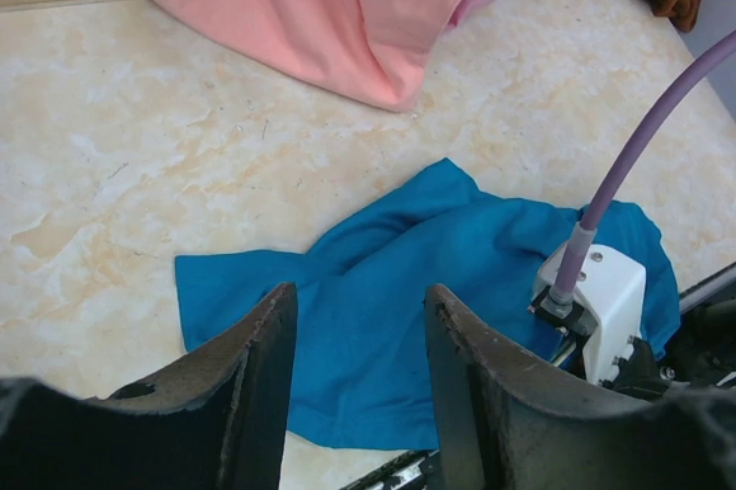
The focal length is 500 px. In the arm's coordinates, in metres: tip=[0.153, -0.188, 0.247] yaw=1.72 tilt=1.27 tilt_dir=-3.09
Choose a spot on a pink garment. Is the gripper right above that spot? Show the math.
Pink garment: at (345, 9)
Going straight down, the gripper lands at: (266, 377)
Offset right in the picture ≈ 0.039 m
Offset up in the picture ≈ 0.309 m
Picture right, in the arm's axes = (cos(yaw), sin(yaw)) = (cos(1.72), sin(1.72)) = (-0.149, 0.989)
Picture up, in the arm's axes = (-sin(yaw), cos(yaw)) = (-0.989, -0.149)
Move = offset right · picture right + offset up · picture up = 0.039 · (-0.149, 0.989) + 0.309 · (-0.989, -0.149) = (-0.311, -0.007) m
Target = tip + move = (0.153, -0.188) + (-0.311, -0.007) = (-0.158, -0.195) m
Distance to move = √((-0.311)² + (-0.007)²) = 0.311 m
Lined up (within 0.02 m)? 0.311 ≥ 0.02, so no
